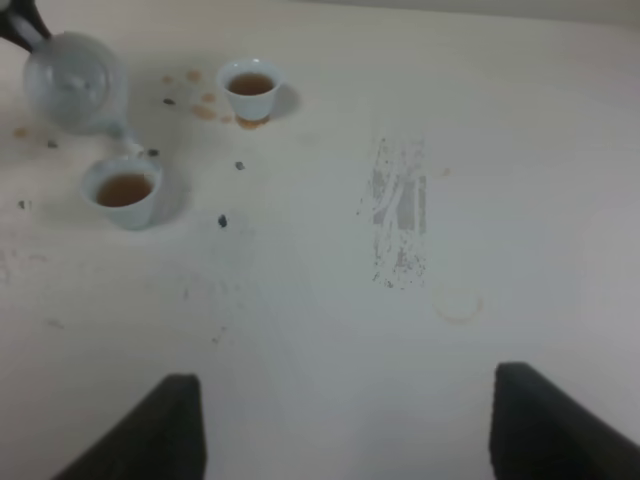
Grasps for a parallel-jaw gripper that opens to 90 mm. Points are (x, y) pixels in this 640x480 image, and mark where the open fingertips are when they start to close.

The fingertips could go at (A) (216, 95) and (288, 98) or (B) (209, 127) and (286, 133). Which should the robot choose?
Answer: A

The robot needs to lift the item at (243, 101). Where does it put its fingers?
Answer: [[211, 103], [292, 100]]

